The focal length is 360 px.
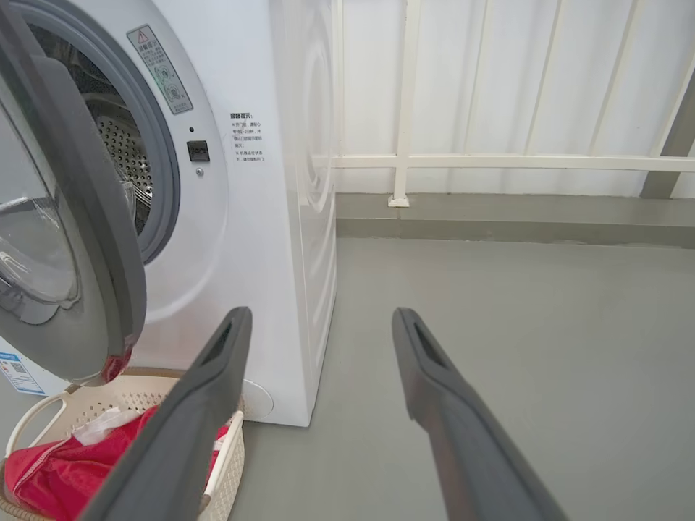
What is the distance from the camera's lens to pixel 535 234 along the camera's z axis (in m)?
1.183

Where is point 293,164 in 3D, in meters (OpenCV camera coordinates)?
(-0.059, -0.103, 0.376)

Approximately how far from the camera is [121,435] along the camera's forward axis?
1.439 feet

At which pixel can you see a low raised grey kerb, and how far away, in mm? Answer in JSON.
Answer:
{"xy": [535, 218], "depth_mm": 1189}

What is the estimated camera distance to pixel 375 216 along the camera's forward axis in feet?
3.731

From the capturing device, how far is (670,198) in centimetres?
130.3

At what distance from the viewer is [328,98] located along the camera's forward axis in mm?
594

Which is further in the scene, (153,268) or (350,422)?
(350,422)

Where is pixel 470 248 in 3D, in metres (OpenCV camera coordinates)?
(0.374, -0.037, 1.141)

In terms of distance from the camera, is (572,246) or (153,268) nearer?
(153,268)

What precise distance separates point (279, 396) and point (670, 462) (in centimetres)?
58.3

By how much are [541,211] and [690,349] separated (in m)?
0.589

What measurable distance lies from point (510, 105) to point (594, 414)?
35.68 inches

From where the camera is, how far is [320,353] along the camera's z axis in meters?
0.642

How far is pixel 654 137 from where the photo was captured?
1171 millimetres

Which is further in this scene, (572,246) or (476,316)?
(572,246)

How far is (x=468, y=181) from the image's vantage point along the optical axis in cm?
130.6

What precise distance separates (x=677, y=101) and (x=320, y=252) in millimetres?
1229

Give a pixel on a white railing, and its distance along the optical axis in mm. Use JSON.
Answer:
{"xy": [404, 108], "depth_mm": 1046}
